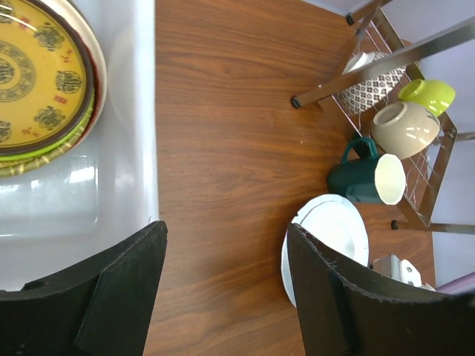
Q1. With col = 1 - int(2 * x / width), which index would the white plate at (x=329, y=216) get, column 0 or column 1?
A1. column 0

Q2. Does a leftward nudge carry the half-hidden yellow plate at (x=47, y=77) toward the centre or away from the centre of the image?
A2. away from the centre

